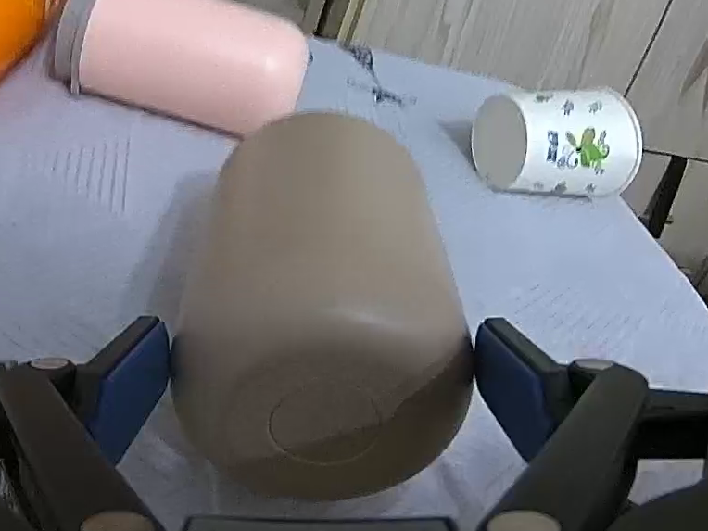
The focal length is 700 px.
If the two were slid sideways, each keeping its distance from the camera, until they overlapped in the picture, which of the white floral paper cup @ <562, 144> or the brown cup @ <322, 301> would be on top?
the brown cup

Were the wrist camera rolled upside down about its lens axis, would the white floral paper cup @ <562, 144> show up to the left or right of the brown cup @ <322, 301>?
left

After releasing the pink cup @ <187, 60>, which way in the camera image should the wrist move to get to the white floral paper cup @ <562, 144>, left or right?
right

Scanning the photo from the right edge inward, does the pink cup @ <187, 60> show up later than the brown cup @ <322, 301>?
yes

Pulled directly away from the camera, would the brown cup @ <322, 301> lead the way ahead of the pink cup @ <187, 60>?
no

